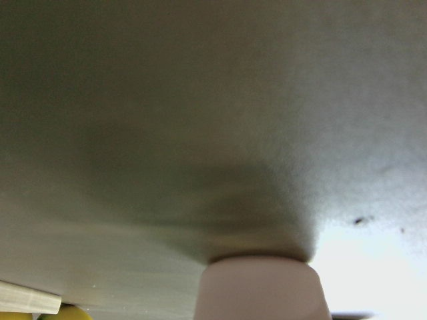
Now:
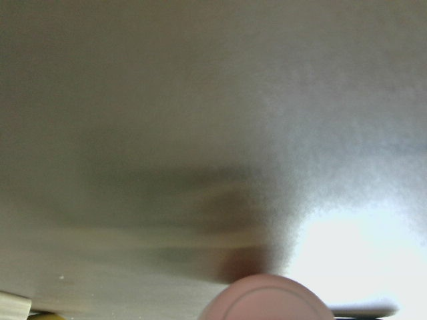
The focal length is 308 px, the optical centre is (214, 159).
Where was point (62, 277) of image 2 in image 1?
[94, 285]
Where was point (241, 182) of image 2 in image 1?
[226, 253]
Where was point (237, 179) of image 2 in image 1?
[224, 252]
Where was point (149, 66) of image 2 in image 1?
[180, 221]
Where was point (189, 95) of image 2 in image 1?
[198, 228]
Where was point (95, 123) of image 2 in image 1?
[147, 233]
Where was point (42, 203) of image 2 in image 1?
[101, 254]
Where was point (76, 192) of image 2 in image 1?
[125, 252]
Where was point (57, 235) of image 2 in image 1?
[103, 266]
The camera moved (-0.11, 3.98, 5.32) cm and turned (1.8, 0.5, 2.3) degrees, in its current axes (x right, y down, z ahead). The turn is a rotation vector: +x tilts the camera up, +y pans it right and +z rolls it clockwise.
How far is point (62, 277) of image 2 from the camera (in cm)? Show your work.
Match in image 1: (94, 285)
Lens distortion: small
Without the rotation = (94, 285) rotated by (-1.8, -0.5, -2.3) degrees = (95, 302)
Parallax in x = 95 - 62 = 33 px
Pixels from centre = 95 - 214 = -119 px
Depth = (focal length * move right - pixels from centre * move ahead) / parallax = (308 * (-0.11) - (-119) * 5.32) / 33 = (-33.88 - (-633.08)) / 33 = 599.2 / 33 = 18.2 cm
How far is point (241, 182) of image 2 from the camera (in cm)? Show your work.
Match in image 1: (226, 253)
Lens distortion: small
Without the rotation = (226, 253) rotated by (-1.8, -0.5, -2.3) degrees = (227, 263)
Parallax in y = 263 - 182 = 81 px
Pixels from centre = 263 - 159 = 104 px
Depth = (focal length * move down - pixels from centre * move ahead) / parallax = (308 * 3.98 - 104 * 5.32) / 81 = (1225.84 - 553.28) / 81 = 672.56 / 81 = 8.3 cm
